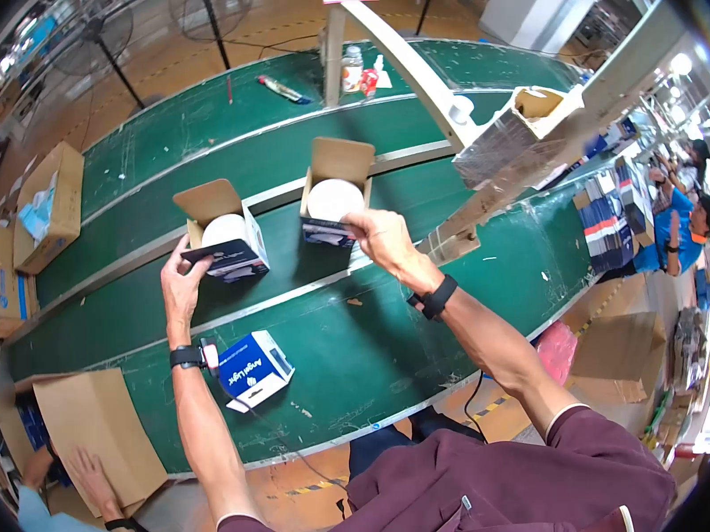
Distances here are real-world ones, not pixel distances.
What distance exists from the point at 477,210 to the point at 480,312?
142mm

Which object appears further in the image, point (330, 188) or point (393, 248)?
point (330, 188)

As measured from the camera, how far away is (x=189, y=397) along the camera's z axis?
30.7 cm

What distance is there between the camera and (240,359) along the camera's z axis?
0.480 meters

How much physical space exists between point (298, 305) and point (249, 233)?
214mm

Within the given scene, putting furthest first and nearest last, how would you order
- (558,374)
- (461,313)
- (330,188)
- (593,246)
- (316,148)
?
(558,374) > (593,246) > (330,188) > (316,148) > (461,313)

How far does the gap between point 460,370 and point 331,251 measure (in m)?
0.472

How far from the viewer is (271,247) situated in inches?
26.55

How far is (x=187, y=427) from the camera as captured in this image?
0.281 metres

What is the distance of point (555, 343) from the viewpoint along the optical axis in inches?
38.22

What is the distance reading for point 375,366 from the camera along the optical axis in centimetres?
64.7

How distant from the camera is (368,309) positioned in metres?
0.670

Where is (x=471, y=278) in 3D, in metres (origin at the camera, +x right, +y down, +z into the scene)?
(0.330, 0.037, 0.725)

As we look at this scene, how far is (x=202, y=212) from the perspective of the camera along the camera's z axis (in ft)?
1.488

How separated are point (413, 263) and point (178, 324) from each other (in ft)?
1.233

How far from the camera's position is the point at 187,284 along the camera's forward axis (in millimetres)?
384

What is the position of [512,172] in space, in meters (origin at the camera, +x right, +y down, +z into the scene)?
(0.157, -0.092, 0.226)

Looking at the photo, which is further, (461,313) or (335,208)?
(335,208)

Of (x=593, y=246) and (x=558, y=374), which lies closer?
(x=593, y=246)

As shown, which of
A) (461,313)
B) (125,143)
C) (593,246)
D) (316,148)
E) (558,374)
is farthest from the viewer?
(558,374)

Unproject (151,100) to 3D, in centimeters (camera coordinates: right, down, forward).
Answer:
(-161.7, -133.4, 141.8)

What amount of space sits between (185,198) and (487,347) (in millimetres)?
552

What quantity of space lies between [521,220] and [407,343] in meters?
0.554
